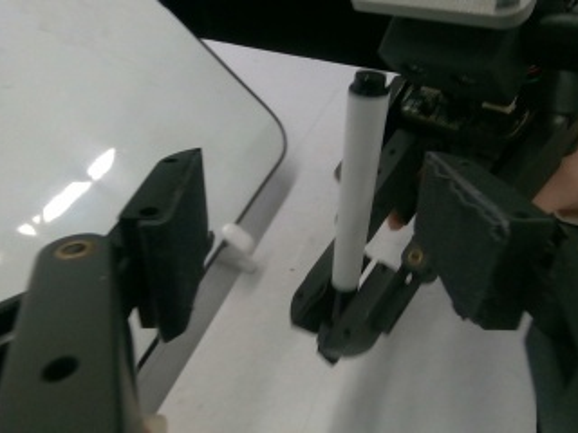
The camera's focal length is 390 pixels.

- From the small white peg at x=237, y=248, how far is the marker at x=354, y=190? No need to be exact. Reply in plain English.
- Around 0.14 meters, point to point.
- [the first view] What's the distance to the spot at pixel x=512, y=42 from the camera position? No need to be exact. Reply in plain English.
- Roughly 0.12 meters.
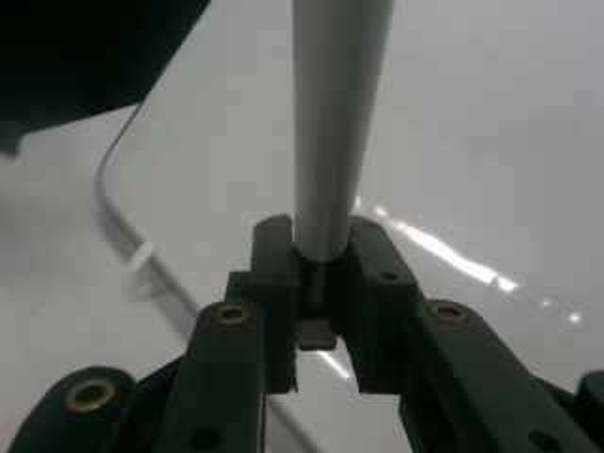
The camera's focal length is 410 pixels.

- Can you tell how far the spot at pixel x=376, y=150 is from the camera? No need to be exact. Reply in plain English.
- The spot at pixel x=376, y=150 sits about 0.20 meters away.
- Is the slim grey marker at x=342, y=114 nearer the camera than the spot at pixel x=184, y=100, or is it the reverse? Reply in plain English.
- Looks like the slim grey marker at x=342, y=114.
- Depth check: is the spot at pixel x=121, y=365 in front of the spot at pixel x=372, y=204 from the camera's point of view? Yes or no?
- No.
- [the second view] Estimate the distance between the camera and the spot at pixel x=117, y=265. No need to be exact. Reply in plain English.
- I'd estimate 0.29 meters.
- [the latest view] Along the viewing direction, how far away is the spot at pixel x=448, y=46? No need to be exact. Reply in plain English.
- That's 0.20 meters.
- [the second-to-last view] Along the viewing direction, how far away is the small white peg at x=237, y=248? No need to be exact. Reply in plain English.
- It's about 0.25 meters away.
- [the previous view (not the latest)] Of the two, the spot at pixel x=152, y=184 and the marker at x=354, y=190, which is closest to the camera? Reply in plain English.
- The spot at pixel x=152, y=184 is in front.
